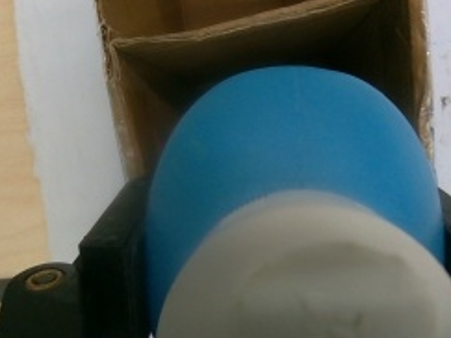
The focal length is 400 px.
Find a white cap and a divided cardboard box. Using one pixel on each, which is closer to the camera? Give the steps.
White cap: pixel (312, 311), depth ≈ 5.4 cm
Divided cardboard box: pixel (212, 13), depth ≈ 28.1 cm
Compare the depths: 5.4 < 28.1
Closer: white cap
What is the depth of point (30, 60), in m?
0.302
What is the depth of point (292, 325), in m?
0.054
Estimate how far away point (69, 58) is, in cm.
29.8
